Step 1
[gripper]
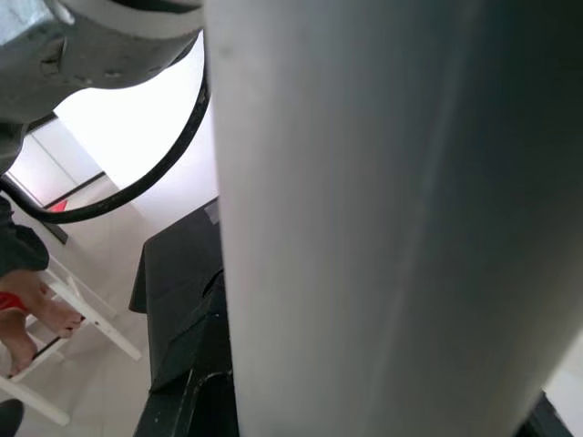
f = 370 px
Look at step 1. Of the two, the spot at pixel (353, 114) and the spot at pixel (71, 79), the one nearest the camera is the spot at pixel (353, 114).
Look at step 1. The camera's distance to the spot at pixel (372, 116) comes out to 0.05 m.
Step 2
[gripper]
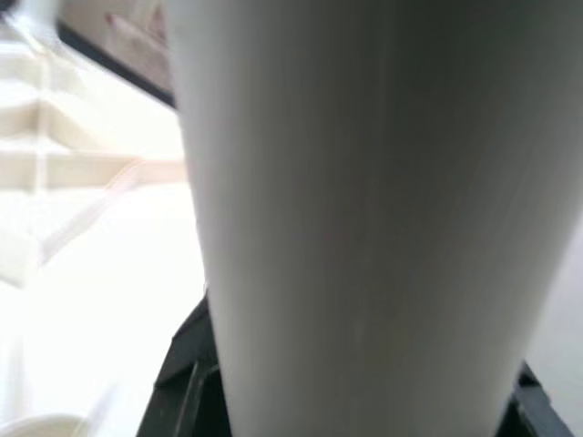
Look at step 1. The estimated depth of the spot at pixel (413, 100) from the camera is 0.05 m.
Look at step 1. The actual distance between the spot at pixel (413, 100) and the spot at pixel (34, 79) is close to 0.13 m.
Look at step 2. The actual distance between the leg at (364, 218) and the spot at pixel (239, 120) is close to 0.02 m.
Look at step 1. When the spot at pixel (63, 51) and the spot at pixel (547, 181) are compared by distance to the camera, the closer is the spot at pixel (547, 181).
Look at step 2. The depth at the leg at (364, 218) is 0.05 m.
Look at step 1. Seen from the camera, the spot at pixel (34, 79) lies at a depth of 0.12 m.
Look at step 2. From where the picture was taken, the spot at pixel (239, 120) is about 0.05 m away.
